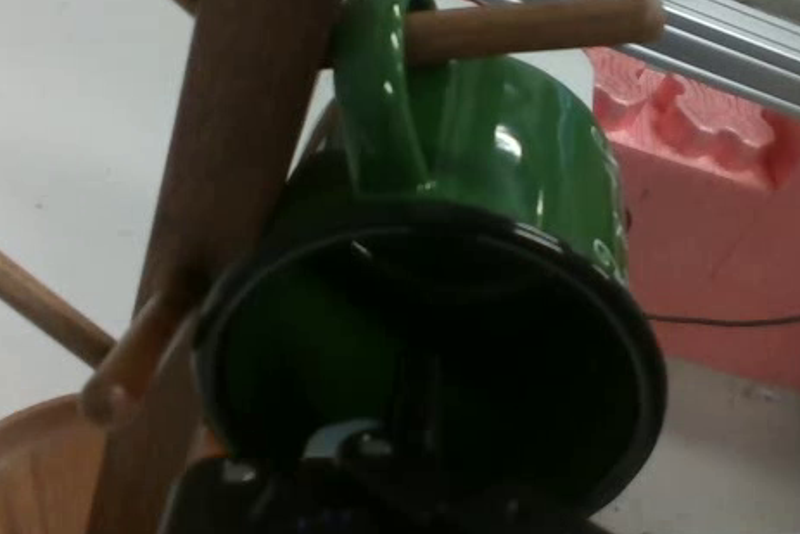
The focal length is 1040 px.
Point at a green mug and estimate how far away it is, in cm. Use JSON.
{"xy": [500, 165], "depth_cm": 19.7}
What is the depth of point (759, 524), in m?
1.30
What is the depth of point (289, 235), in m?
0.18
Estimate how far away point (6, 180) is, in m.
0.50
